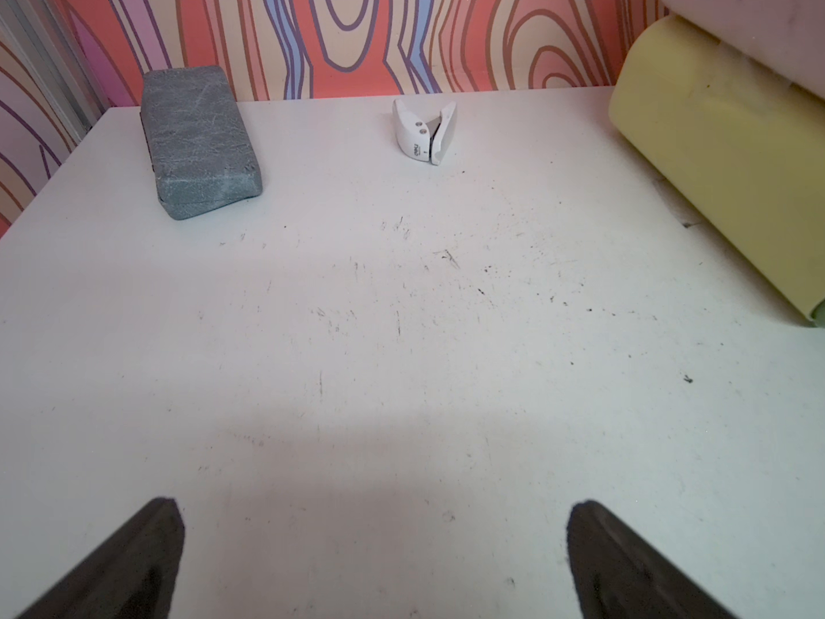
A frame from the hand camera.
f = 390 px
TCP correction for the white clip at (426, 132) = 3.3 centimetres to the right; 6.4 centimetres up
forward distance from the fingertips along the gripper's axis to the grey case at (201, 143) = 23.1 centimetres
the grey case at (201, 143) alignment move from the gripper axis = 12.9 centimetres to the left; 5.9 centimetres up
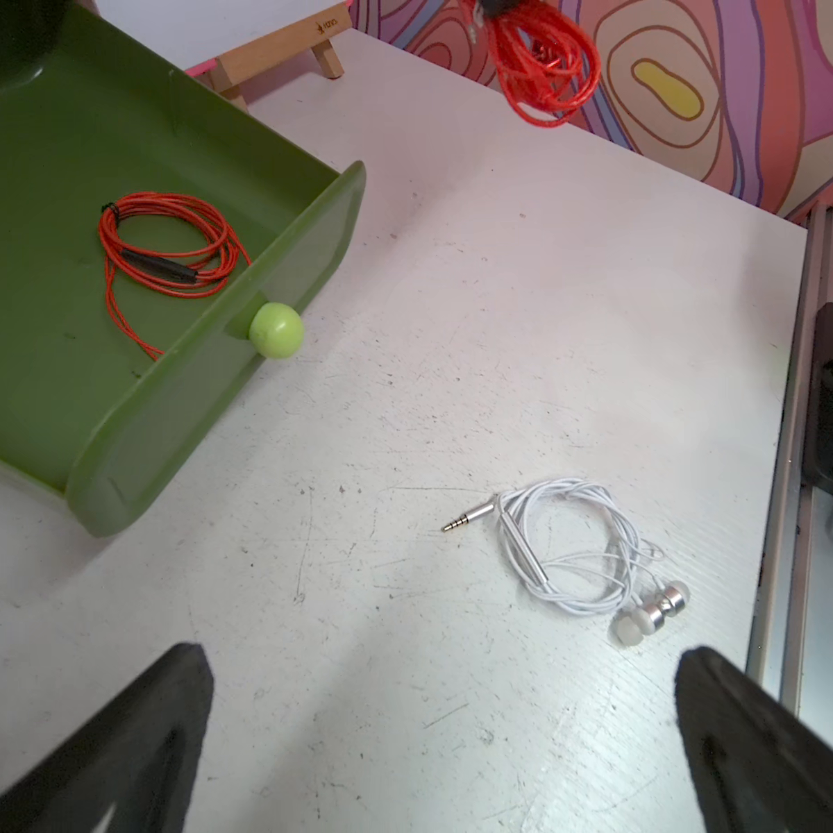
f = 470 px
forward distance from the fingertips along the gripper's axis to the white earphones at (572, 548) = 13.2 centimetres
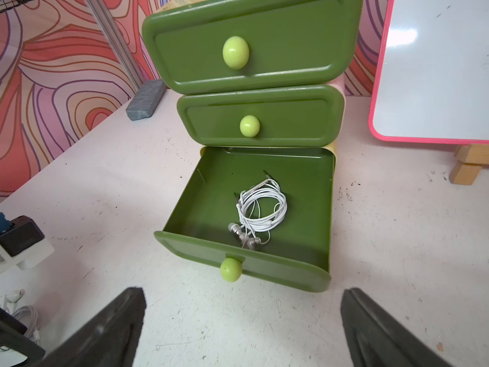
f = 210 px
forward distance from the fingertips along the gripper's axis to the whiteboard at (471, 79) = 18.7 centimetres
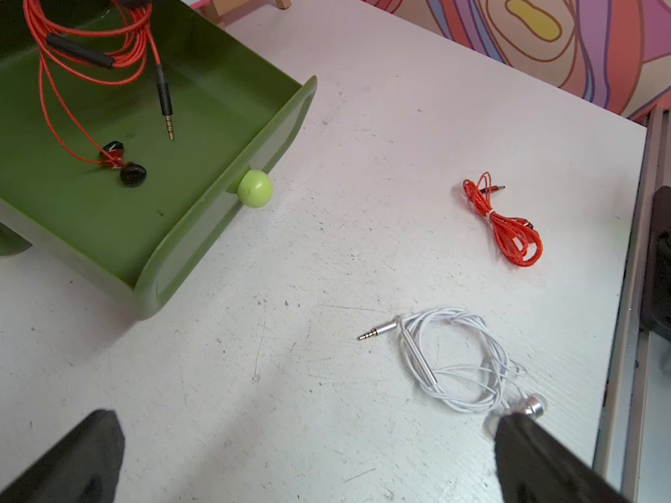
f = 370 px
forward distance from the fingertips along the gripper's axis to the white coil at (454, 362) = 13.5 centimetres
